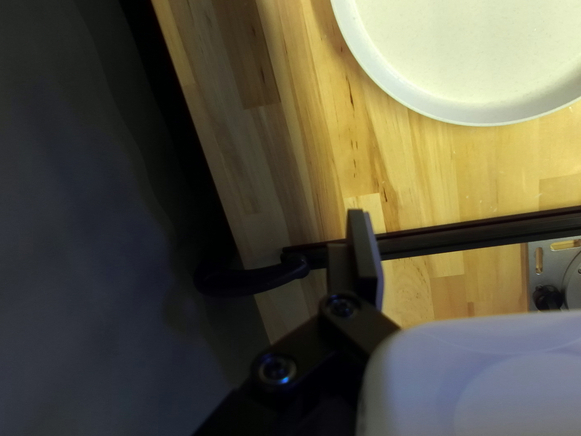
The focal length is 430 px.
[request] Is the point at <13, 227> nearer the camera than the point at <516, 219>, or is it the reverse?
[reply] point at <13, 227>
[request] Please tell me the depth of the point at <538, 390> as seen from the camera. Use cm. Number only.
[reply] 6.3
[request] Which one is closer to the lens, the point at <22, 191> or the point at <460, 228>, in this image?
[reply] point at <22, 191>
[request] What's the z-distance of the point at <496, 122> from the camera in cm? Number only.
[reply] 34.2
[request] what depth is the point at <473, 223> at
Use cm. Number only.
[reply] 39.9
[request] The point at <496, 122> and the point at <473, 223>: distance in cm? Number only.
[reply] 10.0
